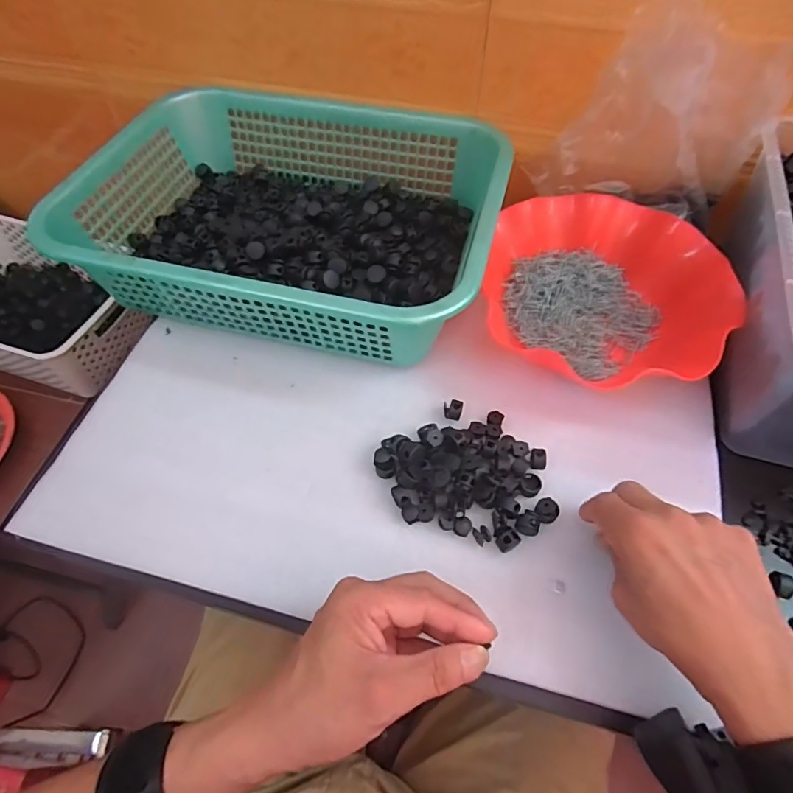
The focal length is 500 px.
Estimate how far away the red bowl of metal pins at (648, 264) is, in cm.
46.7
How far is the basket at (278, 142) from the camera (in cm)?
49.2
